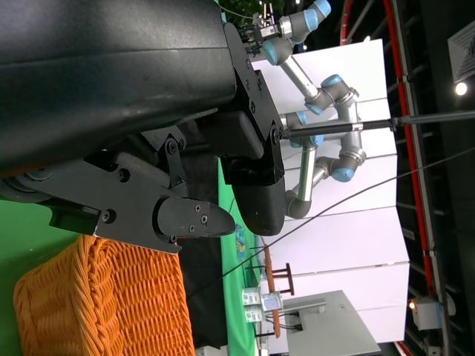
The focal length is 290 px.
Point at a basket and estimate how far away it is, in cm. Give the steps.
Location: (107, 297)
Opposite edges: (14, 295), (185, 295)
Span in pixels = 185 − 14 = 171 px
True span ≈ 18.8 cm
Distance from the camera = focal length × true span / span in pixels = 290 × 18.8 / 171 = 31.9 cm
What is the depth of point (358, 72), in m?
1.93
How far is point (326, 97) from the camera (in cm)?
166.3
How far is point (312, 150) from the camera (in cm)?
146.3
